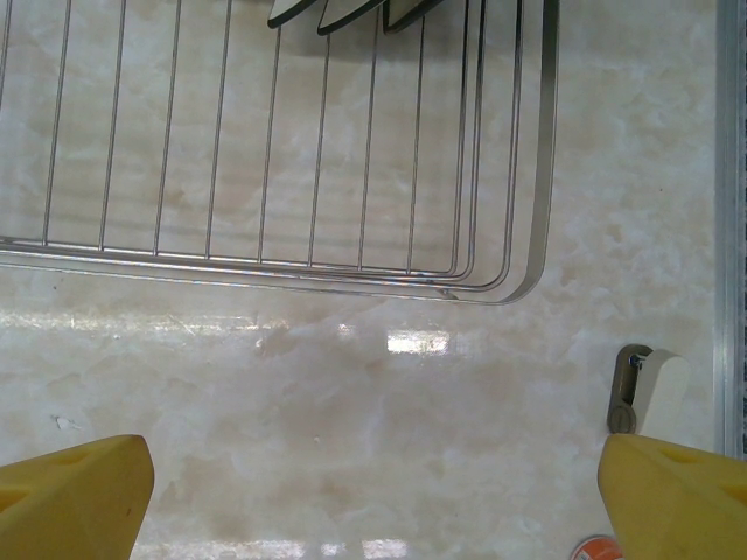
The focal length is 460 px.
**how much left or right till im lined up with the dish rack located at 184,142
Measure in inches. Answer in JSON. Positive means left.**
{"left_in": 4.7}

**Still short of the dish rack located at 184,142 after the jaws advance 4.1 in straight ahead? Answer in JSON.**
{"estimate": true}

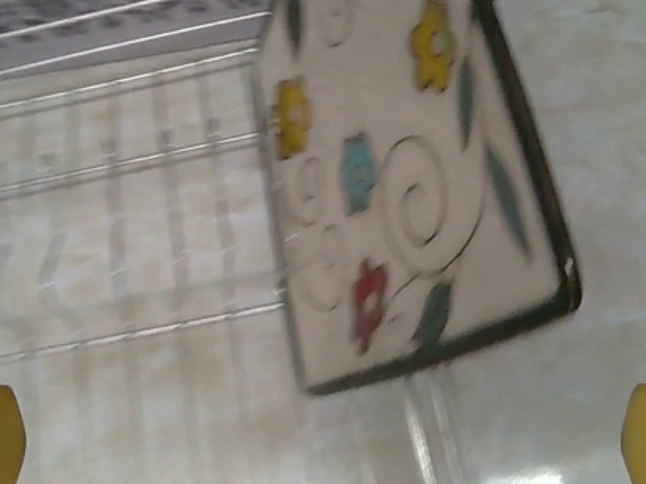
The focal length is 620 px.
**how much left or right till im lined up with the dish rack located at 65,242
Measure in inches. Answer in JSON. Positive means left.**
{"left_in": 6.6}

**Still short of the square flowered plate located at 425,242 after the jaws advance 10 in straight ahead? Answer in JSON.**
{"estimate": false}

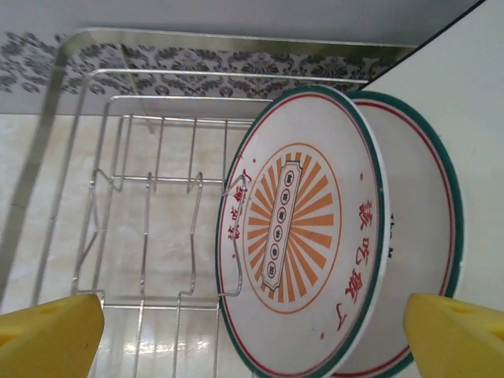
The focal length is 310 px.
**how much left or right till im lined up with the dish rack located at 184,302
Measure in inches. Answer in JSON. Count left as positive.**
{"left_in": 2.4}

**Still short of the dish rack located at 184,302 after the jaws advance 3.2 in straight ahead? Answer in JSON.**
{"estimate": true}

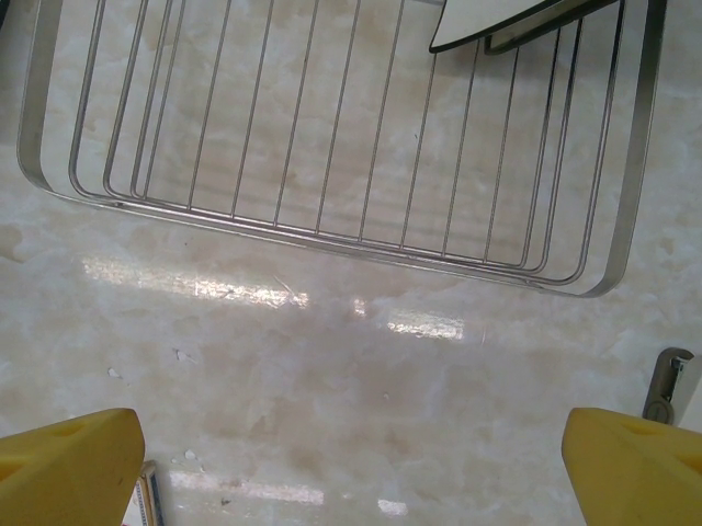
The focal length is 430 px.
**how much left or right till im lined up with the dish rack located at 303,123
Measure in inches. Answer in JSON. Use signs: + is left.**
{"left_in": 1.4}

